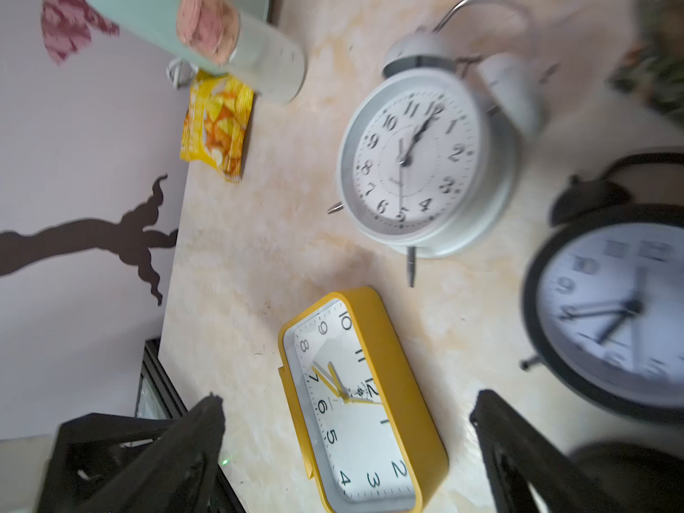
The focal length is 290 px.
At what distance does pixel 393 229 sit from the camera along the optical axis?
7.33 inches

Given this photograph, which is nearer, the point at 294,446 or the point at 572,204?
the point at 572,204

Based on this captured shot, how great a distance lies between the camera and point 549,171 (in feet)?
0.551

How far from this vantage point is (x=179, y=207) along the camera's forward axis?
0.585 m

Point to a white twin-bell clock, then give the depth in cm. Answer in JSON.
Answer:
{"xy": [420, 159], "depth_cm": 17.4}

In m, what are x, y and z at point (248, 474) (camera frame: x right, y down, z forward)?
(-0.115, 0.252, 0.368)

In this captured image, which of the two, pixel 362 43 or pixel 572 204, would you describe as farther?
pixel 362 43

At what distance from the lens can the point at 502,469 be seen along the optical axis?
83 mm

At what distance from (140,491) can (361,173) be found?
18.2 cm

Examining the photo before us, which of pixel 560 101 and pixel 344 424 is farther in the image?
pixel 344 424

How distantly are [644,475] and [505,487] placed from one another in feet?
0.358

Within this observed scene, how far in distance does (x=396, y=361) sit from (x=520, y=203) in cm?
13.2

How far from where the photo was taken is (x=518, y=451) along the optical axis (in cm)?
7.4

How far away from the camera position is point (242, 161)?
0.392 m

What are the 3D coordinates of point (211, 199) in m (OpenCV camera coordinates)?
(-0.201, -0.082, 0.446)

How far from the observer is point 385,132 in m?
0.191

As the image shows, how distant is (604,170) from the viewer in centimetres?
15.1

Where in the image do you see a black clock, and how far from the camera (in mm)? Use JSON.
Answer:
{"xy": [646, 311], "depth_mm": 120}

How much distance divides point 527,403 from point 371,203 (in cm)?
15.0
